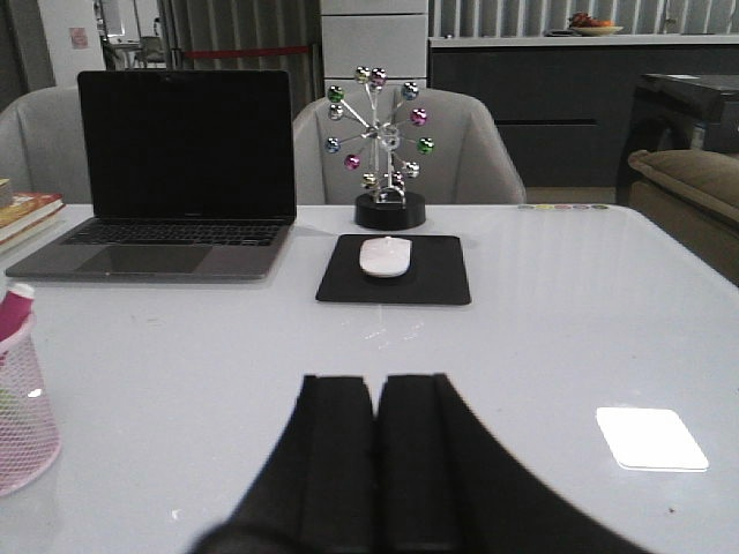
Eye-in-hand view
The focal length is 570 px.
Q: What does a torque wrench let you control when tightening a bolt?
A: How tightly it's turned
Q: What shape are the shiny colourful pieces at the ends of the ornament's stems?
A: They are round, like little balls.
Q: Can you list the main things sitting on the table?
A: Laptop, mouse, black pad, ornament, books, mesh cup, white card
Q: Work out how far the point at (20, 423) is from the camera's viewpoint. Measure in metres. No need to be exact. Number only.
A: 0.35
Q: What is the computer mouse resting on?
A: A black mouse pad
